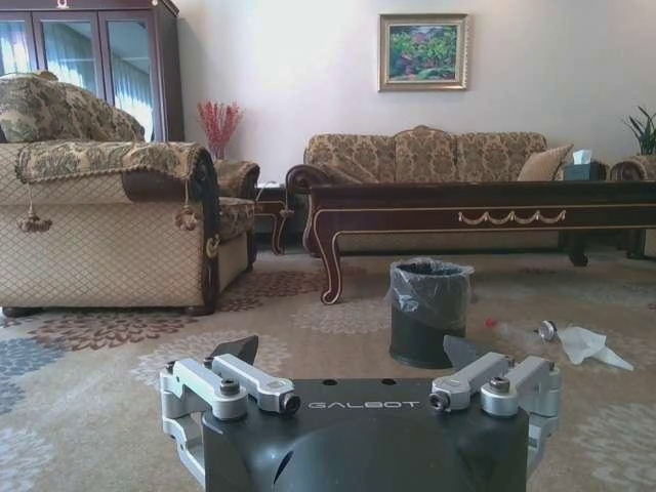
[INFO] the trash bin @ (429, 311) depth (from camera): 1.080 m
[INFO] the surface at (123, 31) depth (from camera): 3.188 m
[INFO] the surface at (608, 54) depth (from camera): 3.555 m
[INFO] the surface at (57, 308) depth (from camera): 1.697 m
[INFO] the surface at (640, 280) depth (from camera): 2.049 m
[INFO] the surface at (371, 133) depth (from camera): 3.674 m
